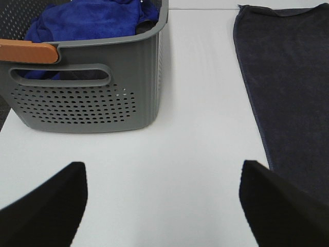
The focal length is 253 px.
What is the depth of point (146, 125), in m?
0.44
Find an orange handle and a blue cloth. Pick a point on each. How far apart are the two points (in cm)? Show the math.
Orange handle: at (28, 51), depth ~ 27.8 cm
Blue cloth: at (88, 21), depth ~ 45.9 cm
Gap in the image plane ~ 9.8 cm
Depth gap = 45.9 - 27.8 = 18.1 cm
Distance = sqrt(gap in the image plane**2 + depth gap**2) = sqrt(9.8**2 + 18.1**2) = 20.6 cm
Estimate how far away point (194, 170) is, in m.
0.39
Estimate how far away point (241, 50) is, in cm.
58.0
